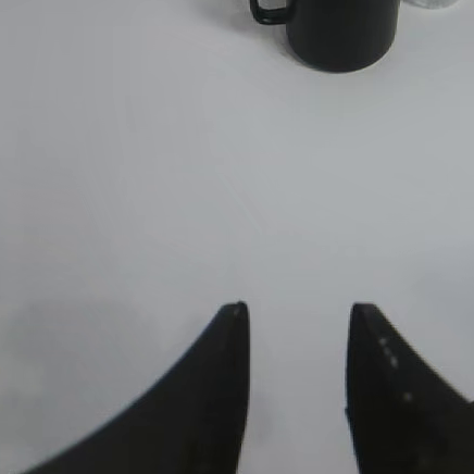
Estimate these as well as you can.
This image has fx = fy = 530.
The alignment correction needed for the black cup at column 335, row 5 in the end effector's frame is 3.0 cm to the right and 6.7 cm up.
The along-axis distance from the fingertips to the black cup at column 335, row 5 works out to 30.3 cm.
